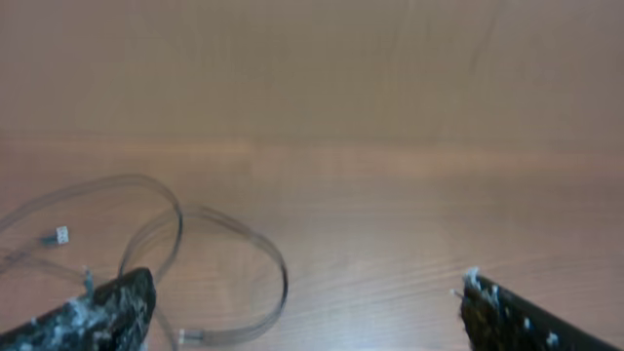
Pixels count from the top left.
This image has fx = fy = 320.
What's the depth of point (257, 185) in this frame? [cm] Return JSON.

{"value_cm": 55.2}

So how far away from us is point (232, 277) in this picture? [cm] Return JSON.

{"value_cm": 44.9}

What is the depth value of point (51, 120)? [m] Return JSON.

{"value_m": 0.561}

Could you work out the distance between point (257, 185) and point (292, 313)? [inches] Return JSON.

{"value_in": 8.7}

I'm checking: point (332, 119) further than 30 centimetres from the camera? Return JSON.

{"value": true}

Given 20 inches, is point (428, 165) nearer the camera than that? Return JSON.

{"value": false}

